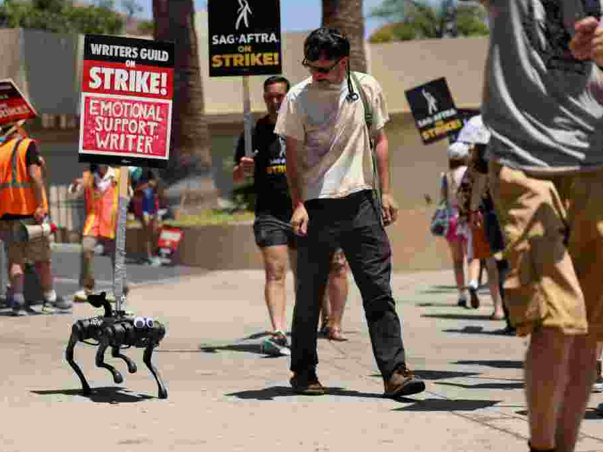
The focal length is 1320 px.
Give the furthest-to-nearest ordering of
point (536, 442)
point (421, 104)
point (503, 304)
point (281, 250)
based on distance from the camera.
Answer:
1. point (421, 104)
2. point (503, 304)
3. point (281, 250)
4. point (536, 442)

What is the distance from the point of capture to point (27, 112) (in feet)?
40.9

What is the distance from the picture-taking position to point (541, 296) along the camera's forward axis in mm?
4526

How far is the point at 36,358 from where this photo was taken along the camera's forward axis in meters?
8.92

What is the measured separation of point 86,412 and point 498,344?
15.4ft

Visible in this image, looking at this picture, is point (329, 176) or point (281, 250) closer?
point (329, 176)

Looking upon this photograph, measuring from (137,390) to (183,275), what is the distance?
11560 mm

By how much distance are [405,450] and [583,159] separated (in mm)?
1612

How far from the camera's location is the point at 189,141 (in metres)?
22.9

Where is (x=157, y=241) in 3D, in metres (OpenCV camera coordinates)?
(-2.28, 0.24, 20.85)

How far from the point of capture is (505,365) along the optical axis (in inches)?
354

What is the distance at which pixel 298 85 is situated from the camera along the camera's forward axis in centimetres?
751

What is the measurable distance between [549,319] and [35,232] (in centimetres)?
817

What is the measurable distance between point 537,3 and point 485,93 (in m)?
0.37

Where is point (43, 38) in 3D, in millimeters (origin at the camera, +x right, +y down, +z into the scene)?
(-5460, -3975, 27903)

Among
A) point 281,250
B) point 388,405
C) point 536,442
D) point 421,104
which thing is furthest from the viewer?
point 421,104

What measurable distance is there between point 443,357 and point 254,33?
2826 millimetres

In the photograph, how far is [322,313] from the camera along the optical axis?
35.6ft

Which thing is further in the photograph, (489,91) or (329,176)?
(329,176)

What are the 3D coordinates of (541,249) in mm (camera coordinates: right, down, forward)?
(830, 81, 4565)

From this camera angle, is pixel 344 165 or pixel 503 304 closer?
pixel 344 165

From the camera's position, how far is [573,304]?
4.53m

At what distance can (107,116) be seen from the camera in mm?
8129
